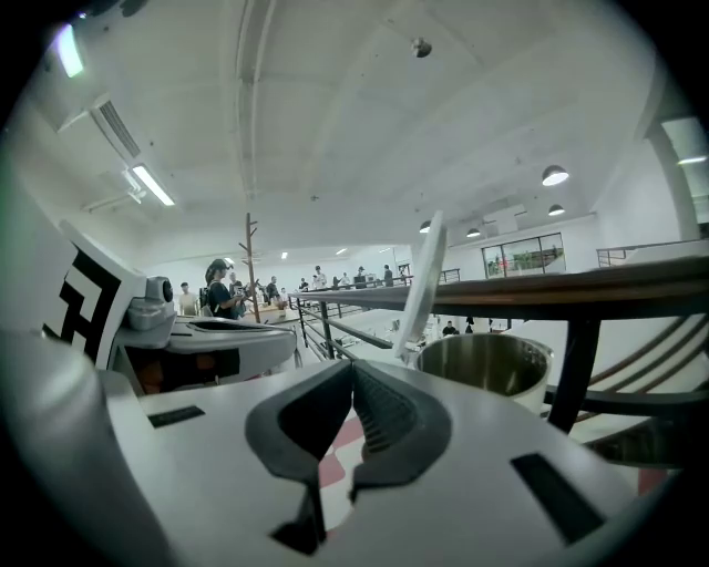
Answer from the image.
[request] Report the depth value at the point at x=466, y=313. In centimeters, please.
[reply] 33.4 centimeters
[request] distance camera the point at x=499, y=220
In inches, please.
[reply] 162.2 inches
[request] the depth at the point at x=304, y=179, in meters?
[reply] 3.383 meters
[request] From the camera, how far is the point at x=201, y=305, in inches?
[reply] 63.7 inches
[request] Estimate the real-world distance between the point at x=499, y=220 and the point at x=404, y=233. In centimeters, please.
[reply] 307.9 centimeters
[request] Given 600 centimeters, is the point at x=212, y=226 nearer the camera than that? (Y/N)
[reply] Y
